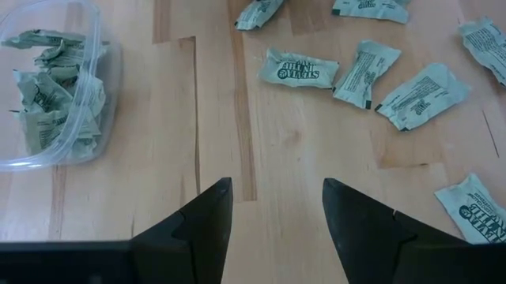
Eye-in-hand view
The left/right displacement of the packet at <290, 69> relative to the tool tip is 1.8 centimetres right.
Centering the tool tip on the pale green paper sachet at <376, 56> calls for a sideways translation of 8.4 centimetres right.
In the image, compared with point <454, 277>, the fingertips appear higher.
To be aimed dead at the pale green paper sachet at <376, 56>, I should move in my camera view up.
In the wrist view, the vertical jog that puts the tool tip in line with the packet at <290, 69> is 4.2 centimetres up.
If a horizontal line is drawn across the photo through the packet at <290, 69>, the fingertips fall below it.
